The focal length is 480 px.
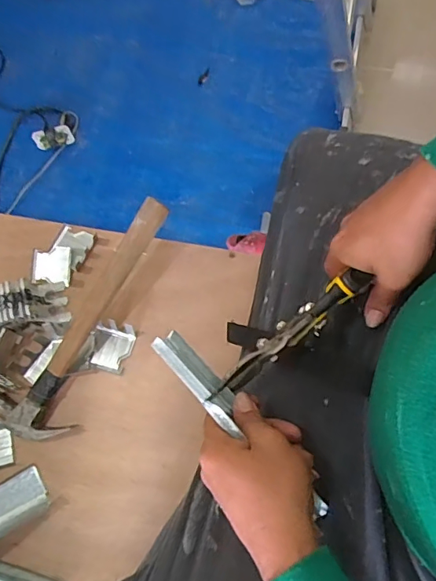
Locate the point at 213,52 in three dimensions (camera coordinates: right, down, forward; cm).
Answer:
(-1.5, -76.4, 154.3)

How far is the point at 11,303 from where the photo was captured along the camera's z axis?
0.565m

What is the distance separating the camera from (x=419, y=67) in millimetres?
1555

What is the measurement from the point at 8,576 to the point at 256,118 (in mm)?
1325

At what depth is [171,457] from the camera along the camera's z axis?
0.558m

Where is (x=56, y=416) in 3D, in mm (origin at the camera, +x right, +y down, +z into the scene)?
(-190, 148, 572)

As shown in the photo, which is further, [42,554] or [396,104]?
[396,104]

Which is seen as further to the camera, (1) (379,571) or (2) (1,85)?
(2) (1,85)

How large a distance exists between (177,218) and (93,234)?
814mm

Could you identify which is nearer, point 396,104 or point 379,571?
point 379,571

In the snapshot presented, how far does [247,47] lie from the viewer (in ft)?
5.064

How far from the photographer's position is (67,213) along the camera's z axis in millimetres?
1427

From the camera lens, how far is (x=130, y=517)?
0.545m

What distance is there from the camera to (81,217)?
141.0cm

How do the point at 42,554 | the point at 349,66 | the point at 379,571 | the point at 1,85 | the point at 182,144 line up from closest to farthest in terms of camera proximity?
the point at 379,571 < the point at 42,554 < the point at 349,66 < the point at 182,144 < the point at 1,85

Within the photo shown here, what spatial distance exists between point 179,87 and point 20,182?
57.2 centimetres

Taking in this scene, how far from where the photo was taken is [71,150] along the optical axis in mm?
1514

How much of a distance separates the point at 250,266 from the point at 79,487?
0.331m

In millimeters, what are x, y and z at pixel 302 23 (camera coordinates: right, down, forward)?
(275, -866, 1561)

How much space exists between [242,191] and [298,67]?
18.67 inches

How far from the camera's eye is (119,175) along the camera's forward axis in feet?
4.722

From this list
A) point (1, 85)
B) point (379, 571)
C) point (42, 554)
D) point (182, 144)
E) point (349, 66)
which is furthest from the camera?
point (1, 85)

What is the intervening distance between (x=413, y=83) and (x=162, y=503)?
5.086 ft
